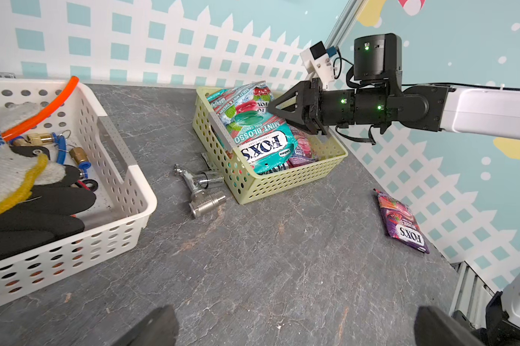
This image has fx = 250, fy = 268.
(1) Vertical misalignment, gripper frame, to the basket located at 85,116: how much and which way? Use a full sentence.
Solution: In the wrist camera image, the vertical offset of the basket located at 85,116 from the gripper's pointing line is 0.9 cm up.
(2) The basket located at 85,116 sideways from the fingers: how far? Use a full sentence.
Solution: Relative to the jaws, the side-to-side position of the basket located at 85,116 is 27.0 cm left.
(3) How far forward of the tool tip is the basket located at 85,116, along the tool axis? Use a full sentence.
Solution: Projected onto the approach axis, the distance from the fingertips to the basket located at 85,116 comes to 26.9 cm.
